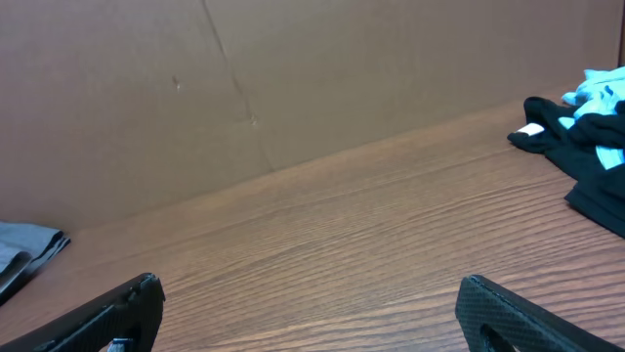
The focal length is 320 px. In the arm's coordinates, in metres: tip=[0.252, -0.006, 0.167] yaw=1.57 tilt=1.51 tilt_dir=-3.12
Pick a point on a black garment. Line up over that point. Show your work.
Black garment: pixel (596, 197)
Going straight down, the gripper lands: below the image
Gap right in the image ≈ 0.240 m
Gap up in the image ≈ 0.196 m
Image right, in the arm's axes = (cos(yaw), sin(yaw)) = (cos(1.57), sin(1.57)) = (0.001, 1.000)
Image up, in the arm's axes = (-sin(yaw), cos(yaw)) = (-1.000, 0.001)
Move = gap right × image right + gap up × image up = 0.240 × (0.001, 1.000) + 0.196 × (-1.000, 0.001) = (-0.196, 0.240) m
New position = tip + move = (0.252, -0.006) + (-0.196, 0.240) = (0.056, 0.234) m
Distance to move = √((-0.196)² + 0.240²) = 0.310 m
Already lined up (within 0.02 m)? 0.310 ≥ 0.02, so no
